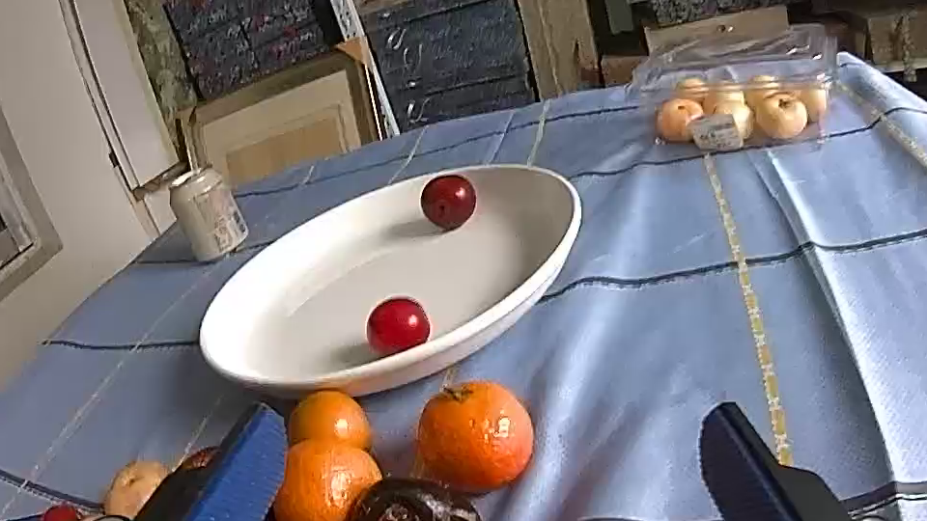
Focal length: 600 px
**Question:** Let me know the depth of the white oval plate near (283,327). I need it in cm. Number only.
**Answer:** 38.5

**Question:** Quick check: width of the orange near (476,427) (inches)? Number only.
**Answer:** 1.8

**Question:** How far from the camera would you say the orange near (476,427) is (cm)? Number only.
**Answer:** 21.5

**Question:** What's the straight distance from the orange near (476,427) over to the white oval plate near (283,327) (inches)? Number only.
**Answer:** 8.6

